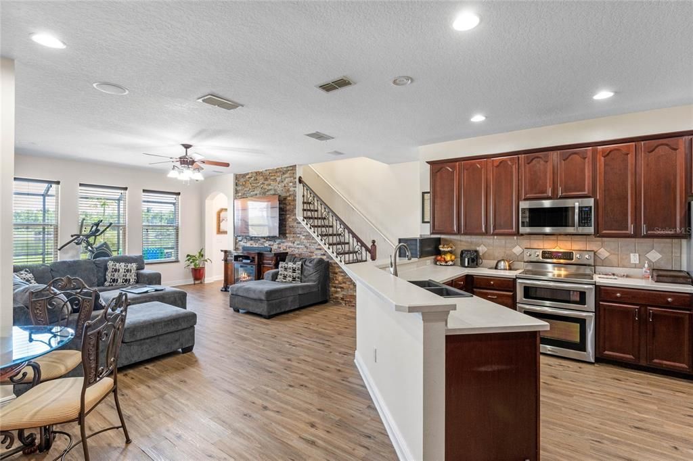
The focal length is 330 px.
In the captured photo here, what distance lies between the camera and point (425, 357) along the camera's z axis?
1776mm

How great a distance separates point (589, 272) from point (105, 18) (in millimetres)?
5142

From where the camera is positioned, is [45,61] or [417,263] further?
[417,263]

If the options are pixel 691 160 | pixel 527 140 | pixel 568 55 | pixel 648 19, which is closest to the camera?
pixel 648 19

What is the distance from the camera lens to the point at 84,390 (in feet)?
6.26

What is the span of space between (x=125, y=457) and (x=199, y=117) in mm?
3367

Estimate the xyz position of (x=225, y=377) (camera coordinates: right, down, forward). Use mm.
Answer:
(-1222, 1489, 3322)

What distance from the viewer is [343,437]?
236 centimetres

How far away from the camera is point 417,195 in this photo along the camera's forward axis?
671 centimetres

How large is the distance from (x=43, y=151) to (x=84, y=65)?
14.6 ft

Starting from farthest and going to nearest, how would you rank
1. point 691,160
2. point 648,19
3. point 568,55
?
point 691,160
point 568,55
point 648,19

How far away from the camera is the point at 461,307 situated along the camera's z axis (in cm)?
230

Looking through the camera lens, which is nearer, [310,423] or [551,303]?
[310,423]

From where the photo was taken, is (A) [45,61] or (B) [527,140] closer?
(A) [45,61]

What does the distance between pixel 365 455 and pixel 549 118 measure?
4.06 meters

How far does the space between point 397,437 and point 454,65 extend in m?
2.82

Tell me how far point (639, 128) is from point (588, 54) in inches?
75.0

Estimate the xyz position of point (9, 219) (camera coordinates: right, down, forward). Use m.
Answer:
(-2.59, -0.09, 2.53)

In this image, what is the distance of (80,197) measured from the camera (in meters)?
6.75

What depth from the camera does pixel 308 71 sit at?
9.05 ft

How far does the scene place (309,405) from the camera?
2770 millimetres

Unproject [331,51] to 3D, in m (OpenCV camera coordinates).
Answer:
(-0.11, -1.33, 2.44)

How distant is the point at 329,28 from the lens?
217 centimetres
